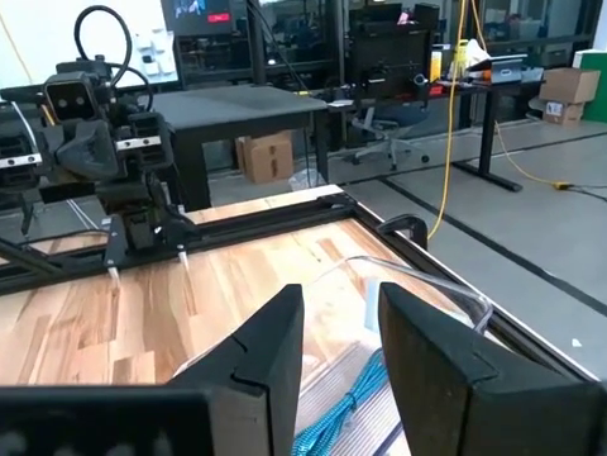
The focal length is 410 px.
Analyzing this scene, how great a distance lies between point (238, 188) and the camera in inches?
128.50

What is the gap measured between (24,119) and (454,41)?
3.057 metres

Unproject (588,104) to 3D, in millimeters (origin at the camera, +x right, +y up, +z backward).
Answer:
(3082, 1332, -4355)

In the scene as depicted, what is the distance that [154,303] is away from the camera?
562mm

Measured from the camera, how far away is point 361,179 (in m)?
3.376

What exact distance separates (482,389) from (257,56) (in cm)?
145.1

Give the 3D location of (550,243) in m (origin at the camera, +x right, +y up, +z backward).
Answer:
(1.397, -0.090, -2.286)

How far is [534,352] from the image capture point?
0.410 metres

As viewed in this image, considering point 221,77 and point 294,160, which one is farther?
point 294,160

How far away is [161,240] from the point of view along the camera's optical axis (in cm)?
67.3

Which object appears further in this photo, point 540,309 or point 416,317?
point 540,309

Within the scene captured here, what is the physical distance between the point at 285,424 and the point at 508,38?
5.291m

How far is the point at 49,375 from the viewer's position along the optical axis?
1.476 ft

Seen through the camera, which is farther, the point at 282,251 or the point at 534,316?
the point at 534,316

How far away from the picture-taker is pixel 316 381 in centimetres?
41.6

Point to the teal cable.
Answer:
(352,404)

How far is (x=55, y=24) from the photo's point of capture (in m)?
2.351

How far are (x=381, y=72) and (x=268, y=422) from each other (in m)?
2.388
